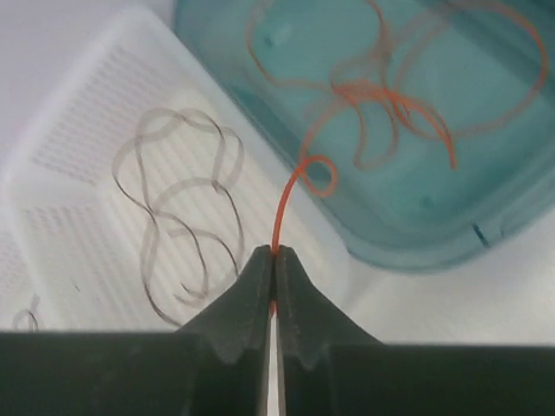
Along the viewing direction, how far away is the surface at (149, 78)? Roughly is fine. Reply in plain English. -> Close to 504 millimetres.
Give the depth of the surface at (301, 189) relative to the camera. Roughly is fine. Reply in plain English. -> The surface at (301, 189) sits about 328 millimetres away.
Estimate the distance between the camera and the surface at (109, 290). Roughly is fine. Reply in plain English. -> 487 millimetres or so.
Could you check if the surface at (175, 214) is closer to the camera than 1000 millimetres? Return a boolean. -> True
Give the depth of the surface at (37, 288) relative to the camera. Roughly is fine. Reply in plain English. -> 447 millimetres.
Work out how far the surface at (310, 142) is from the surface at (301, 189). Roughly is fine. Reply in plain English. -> The distance is about 124 millimetres.
